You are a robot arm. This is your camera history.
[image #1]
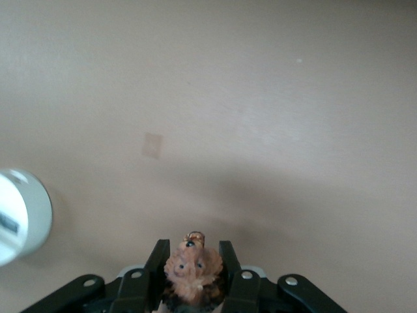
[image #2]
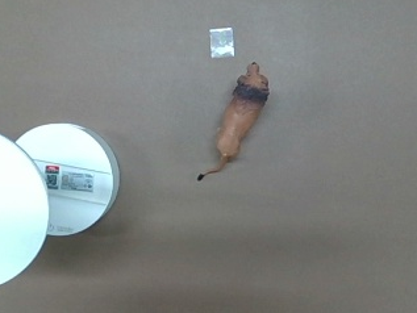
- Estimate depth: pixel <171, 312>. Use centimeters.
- 56.2 cm
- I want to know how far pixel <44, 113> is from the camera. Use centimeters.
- 54.6 cm
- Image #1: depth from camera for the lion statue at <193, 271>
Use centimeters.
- 12.6 cm
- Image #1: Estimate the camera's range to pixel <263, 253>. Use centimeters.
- 28.9 cm
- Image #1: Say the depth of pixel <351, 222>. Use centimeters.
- 27.0 cm
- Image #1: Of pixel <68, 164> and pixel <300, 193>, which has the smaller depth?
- pixel <300, 193>
